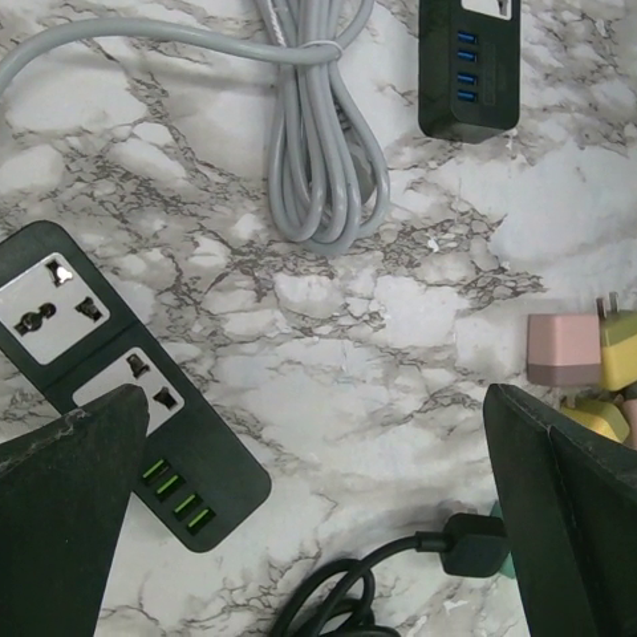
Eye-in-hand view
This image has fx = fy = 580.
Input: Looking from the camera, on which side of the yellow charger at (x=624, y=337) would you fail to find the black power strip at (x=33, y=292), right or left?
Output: right
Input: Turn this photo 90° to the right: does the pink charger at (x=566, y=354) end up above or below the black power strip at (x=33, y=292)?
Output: below
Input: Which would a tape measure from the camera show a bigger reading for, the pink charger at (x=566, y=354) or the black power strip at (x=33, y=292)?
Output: the pink charger
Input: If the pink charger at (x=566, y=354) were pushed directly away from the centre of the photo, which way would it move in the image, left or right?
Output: right
